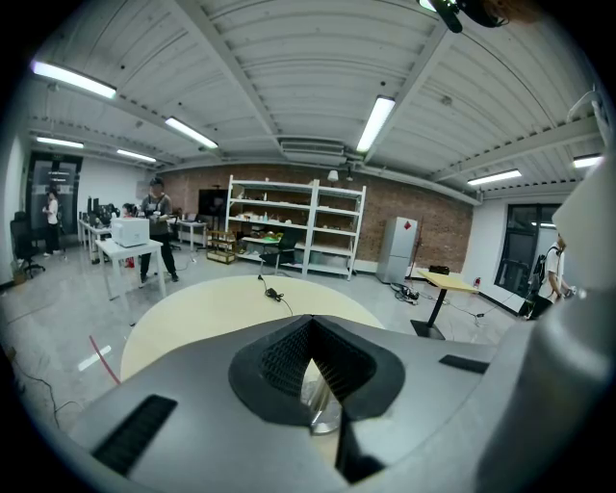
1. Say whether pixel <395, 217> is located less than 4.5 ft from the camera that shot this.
No.
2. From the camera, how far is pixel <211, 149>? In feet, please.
9.4
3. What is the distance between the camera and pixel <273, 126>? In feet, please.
7.1
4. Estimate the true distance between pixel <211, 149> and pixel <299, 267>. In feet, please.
12.0
